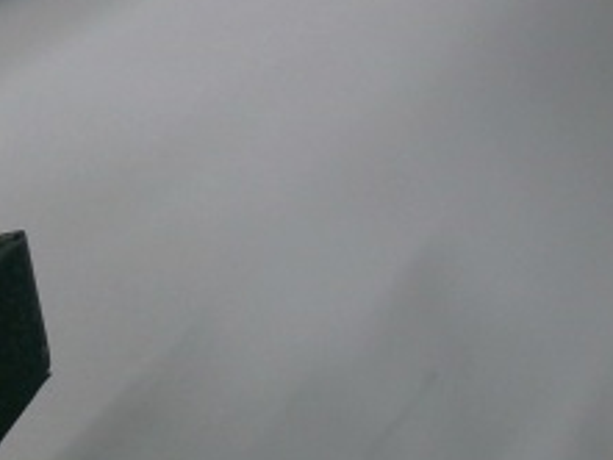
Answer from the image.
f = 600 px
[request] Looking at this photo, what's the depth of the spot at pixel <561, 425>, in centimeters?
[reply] 13.3 cm.
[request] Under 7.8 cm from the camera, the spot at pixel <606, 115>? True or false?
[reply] False.
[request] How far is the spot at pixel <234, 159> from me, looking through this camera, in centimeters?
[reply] 16.3 cm.
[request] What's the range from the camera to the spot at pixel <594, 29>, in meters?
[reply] 0.215 m.
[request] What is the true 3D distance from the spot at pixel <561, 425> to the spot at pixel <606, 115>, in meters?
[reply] 0.106 m.
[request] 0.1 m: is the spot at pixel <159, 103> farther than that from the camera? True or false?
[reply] True.
